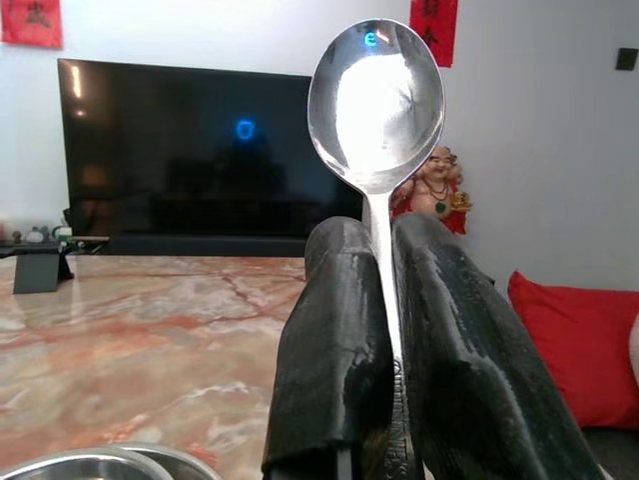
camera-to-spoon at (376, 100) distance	11.7 centimeters
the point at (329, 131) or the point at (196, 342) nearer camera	the point at (329, 131)
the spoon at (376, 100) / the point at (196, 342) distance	47.3 centimeters
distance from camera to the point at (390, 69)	11.7 centimeters
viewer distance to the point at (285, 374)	6.2 centimeters
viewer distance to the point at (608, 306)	91.7 centimeters
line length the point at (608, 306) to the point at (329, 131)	105.5 centimeters
